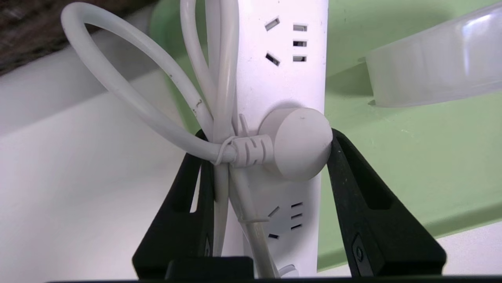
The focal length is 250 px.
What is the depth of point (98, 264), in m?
0.265
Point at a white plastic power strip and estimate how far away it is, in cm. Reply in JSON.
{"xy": [283, 30], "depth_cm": 11.2}
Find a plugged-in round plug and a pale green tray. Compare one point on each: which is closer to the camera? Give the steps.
Plugged-in round plug: pixel (297, 128), depth ≈ 11.1 cm
Pale green tray: pixel (429, 144), depth ≈ 21.0 cm
Comparison: 11.1 < 21.0
Answer: plugged-in round plug
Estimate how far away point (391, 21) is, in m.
0.200
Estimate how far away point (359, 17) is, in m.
0.202
